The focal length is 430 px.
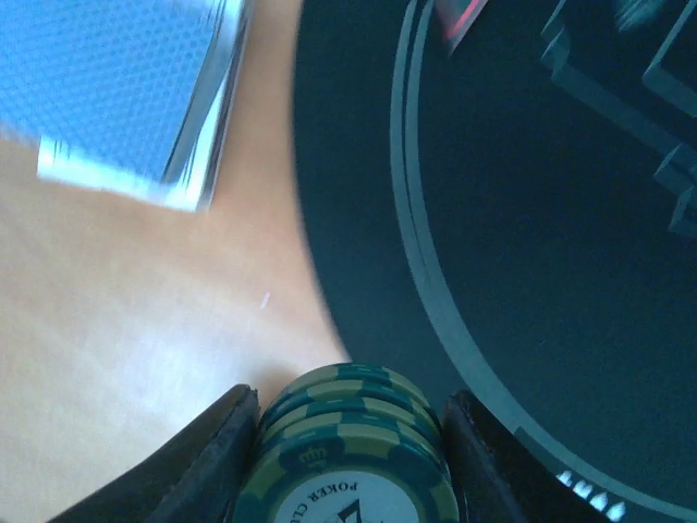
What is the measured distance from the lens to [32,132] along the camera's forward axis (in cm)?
14.7

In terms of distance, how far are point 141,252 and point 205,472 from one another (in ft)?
0.492

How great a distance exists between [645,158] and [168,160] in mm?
204

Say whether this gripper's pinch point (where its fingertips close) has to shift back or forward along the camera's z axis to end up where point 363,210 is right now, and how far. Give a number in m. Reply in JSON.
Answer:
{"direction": "forward", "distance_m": 0.094}

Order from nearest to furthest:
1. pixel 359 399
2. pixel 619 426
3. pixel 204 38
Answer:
pixel 359 399, pixel 204 38, pixel 619 426

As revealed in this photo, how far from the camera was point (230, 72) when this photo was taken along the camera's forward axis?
0.169 meters

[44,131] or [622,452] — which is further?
[622,452]

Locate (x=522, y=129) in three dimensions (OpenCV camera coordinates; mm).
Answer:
(77, -59, 189)

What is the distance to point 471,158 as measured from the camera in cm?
18.9

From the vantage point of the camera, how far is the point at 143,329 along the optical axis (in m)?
0.191

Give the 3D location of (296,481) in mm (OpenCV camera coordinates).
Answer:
(-9, 36, 70)

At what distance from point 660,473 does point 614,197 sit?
13.7 centimetres

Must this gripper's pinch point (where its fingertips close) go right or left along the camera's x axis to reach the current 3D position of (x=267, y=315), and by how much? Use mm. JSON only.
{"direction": "left", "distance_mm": 38}

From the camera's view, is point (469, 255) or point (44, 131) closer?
point (44, 131)

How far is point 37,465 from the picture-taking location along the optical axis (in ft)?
0.636

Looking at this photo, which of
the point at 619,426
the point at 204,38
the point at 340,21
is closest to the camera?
the point at 204,38

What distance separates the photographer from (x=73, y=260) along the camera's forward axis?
187 millimetres

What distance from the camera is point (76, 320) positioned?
0.621ft

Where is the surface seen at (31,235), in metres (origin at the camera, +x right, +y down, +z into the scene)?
(-0.140, -0.011, 0.185)

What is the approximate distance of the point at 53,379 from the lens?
191mm

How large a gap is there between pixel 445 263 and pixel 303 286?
6.5 centimetres

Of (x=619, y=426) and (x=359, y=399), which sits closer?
(x=359, y=399)

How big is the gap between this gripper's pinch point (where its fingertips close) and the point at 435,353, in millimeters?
109

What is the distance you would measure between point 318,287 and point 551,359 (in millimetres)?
114

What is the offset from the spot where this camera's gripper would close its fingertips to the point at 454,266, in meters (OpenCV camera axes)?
(0.047, -0.031, 0.098)

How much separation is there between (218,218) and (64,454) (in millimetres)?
130

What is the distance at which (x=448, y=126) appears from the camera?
18.7cm
